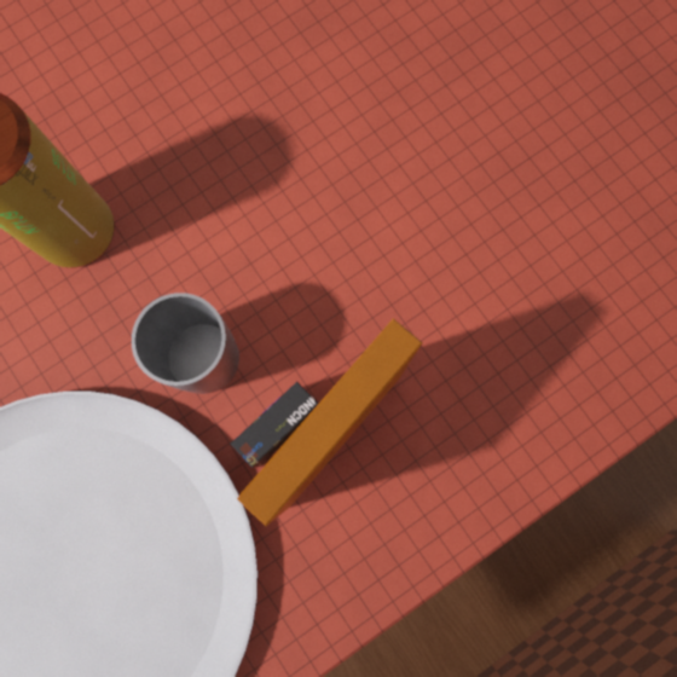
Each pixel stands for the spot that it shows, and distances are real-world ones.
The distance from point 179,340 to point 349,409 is 173 millimeters.
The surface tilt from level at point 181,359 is 0 degrees.
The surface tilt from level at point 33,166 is 90 degrees.
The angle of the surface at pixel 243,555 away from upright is 56 degrees.
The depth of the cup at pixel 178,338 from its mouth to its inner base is 65 millimeters.
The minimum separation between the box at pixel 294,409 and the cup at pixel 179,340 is 31 millimeters.
